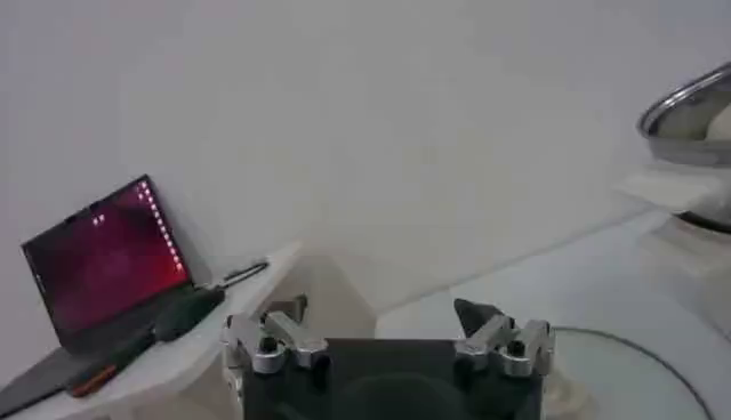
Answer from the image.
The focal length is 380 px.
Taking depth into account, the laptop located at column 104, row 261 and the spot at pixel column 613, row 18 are 1031 millimetres apart.
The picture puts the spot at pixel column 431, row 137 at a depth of 650 millimetres.
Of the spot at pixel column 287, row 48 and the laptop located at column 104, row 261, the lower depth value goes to the spot at pixel column 287, row 48.
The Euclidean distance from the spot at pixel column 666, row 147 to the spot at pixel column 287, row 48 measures 562 millimetres.
